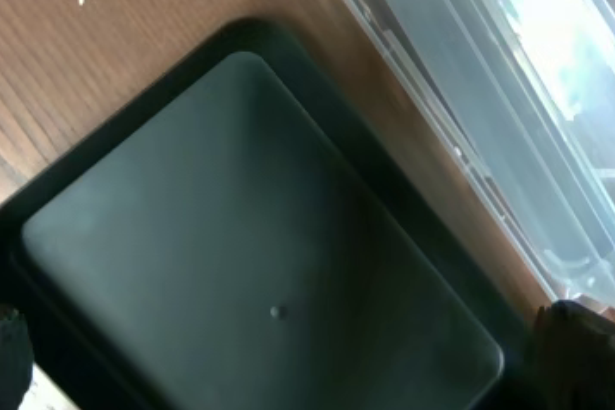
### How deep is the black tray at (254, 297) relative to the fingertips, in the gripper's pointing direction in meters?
0.163

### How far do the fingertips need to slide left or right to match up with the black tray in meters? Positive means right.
-0.013

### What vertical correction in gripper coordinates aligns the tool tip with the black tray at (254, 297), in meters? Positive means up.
-0.139

